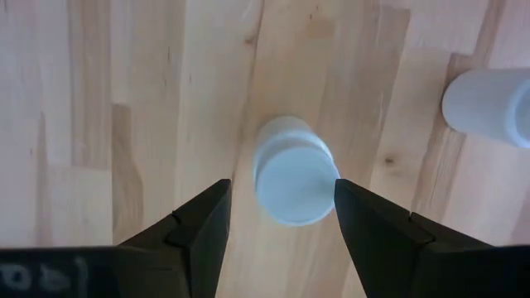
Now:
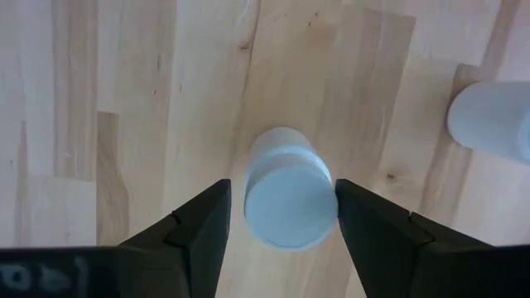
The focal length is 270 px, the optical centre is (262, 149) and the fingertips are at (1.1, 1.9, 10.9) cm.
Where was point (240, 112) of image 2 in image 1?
[247, 102]
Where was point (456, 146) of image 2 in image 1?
[450, 132]
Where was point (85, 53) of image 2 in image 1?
[99, 47]
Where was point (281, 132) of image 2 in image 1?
[286, 120]
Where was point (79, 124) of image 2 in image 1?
[94, 116]
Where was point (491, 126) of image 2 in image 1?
[481, 111]
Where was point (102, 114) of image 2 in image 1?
[116, 106]
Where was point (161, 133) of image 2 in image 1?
[173, 123]
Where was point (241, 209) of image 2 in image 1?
[252, 188]
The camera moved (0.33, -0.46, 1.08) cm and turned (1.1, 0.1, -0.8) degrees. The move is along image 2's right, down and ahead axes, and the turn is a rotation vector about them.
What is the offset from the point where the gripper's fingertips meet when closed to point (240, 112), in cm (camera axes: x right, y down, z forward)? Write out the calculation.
In image 1: (247, 102)
Lens distortion: small
Corrected for the turn = (247, 102) rotated by (-1.1, -0.1, 0.8) degrees = (247, 107)
Shift in x = 247 - 240 = 7 px, too small to triangulate
Depth by eye ≈ 16.5 cm
Right of the camera = (x - centre x) * depth / focal length = (240 - 262) * 16.5 / 270 = -1.3 cm
Down from the camera = (y - centre y) * depth / focal length = (112 - 149) * 16.5 / 270 = -2.3 cm
Offset = (right, down, depth) - fingertips = (-1.3, -2.3, 16.5) - (1.1, 1.9, 10.9) = (-2.4, -4.2, 5.6) cm
Between the fingers? no
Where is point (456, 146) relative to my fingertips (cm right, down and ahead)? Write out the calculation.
In image 1: (450, 132)
Lens distortion: small
Corrected for the turn = (450, 132) rotated by (-1.1, -0.1, 0.8) degrees = (449, 140)
Shift in x = 449 - 456 = -7 px, too small to triangulate
Depth by eye ≈ 16.7 cm
Right of the camera ≈ 12.2 cm
Down from the camera ≈ -0.2 cm
Offset = (right, down, depth) - fingertips = (12.2, -0.2, 16.7) - (1.1, 1.9, 10.9) = (11.1, -2.1, 5.8) cm
Between the fingers? no
